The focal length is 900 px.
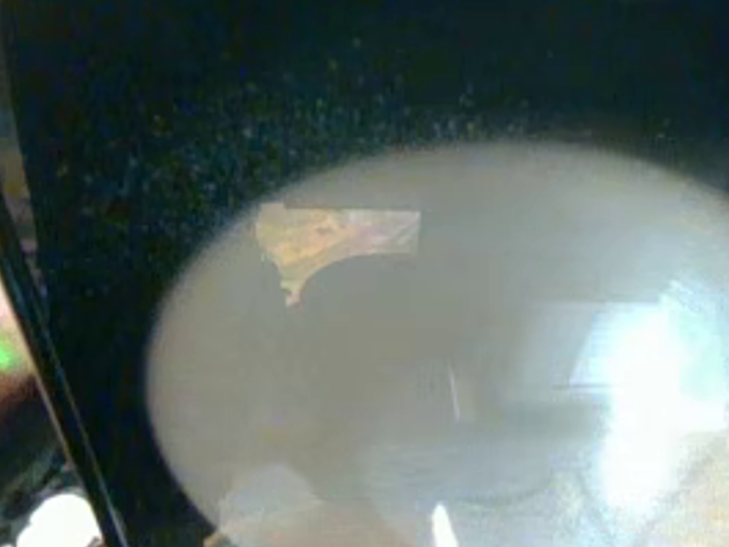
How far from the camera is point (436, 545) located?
7.7cm

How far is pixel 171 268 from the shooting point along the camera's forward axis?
65 mm

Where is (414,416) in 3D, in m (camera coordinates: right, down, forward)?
(0.004, 0.011, 0.070)

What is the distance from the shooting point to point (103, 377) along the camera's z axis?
0.237ft

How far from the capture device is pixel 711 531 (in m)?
0.073

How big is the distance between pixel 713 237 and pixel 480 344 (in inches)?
0.72

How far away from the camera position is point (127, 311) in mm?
68

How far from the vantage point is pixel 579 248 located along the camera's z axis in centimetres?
6.0

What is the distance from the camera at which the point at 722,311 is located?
0.200ft

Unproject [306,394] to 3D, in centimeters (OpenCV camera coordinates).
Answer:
(-0.4, 0.9, 7.0)

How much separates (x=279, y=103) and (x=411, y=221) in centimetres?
1.2

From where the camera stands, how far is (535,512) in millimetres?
74

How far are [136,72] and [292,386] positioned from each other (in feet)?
0.085

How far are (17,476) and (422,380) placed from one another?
0.459 m

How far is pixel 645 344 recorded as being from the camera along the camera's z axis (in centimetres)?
6.3

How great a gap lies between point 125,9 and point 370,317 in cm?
2.6

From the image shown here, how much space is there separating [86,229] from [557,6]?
35 mm

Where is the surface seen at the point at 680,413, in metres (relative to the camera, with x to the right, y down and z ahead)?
(0.025, 0.011, 0.066)
